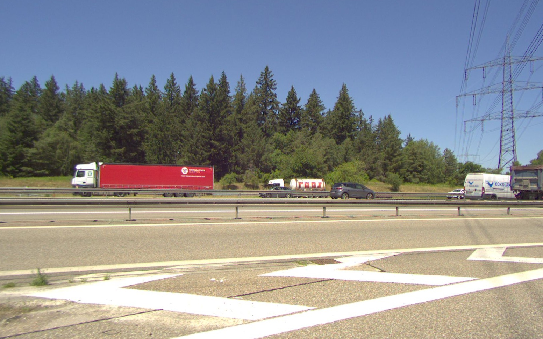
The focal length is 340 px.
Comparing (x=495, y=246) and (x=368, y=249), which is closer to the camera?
(x=368, y=249)

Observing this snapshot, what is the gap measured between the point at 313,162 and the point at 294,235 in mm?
71620

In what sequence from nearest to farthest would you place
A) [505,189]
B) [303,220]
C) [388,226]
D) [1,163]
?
1. [388,226]
2. [303,220]
3. [505,189]
4. [1,163]

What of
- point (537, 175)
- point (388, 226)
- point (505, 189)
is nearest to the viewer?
point (388, 226)

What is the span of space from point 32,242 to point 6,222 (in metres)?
3.98

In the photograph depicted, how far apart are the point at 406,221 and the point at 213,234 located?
7.60m

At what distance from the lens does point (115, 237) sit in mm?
7679

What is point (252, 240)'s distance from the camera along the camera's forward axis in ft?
26.0

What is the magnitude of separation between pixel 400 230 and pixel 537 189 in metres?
25.4

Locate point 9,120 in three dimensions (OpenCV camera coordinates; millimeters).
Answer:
(-57876, -10391, 73004)

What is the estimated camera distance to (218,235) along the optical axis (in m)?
8.43

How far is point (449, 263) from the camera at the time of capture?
623cm

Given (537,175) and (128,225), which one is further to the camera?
(537,175)

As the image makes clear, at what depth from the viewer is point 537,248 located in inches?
320

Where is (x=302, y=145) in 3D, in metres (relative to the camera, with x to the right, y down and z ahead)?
(7.03, -5.23, 79.49)

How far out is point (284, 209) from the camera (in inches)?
686

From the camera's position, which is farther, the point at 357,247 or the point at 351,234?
the point at 351,234

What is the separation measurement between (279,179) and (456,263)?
59.9 metres

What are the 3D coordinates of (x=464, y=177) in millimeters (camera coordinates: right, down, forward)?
(17443, 763, 32373)

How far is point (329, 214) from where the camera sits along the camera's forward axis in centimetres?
1515

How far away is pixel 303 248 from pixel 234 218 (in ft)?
18.6

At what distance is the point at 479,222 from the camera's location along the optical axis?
13.2 metres

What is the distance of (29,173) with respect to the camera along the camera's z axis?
241 feet
